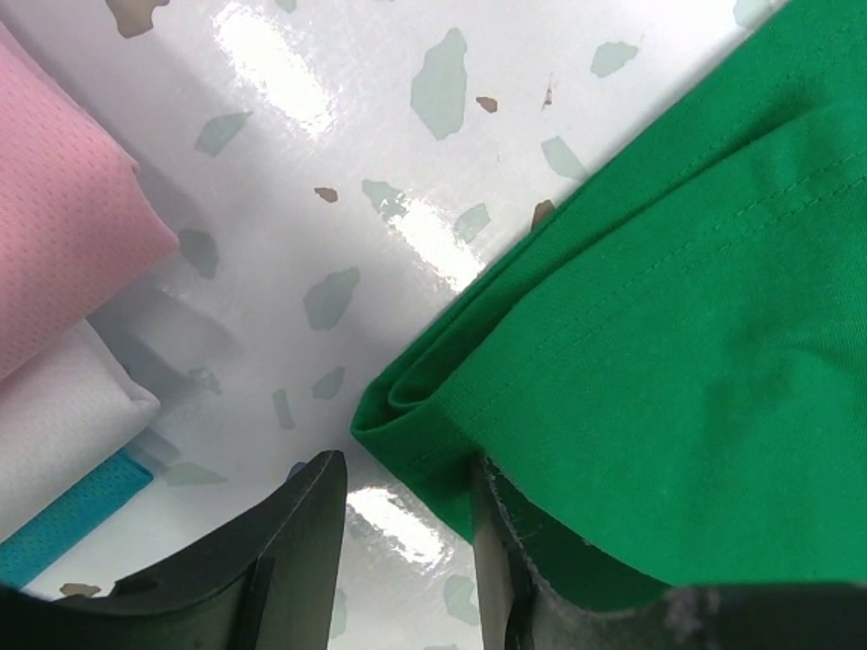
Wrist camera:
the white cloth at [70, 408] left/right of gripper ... left
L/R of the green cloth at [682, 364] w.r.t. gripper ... right
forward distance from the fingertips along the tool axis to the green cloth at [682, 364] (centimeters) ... 2.6
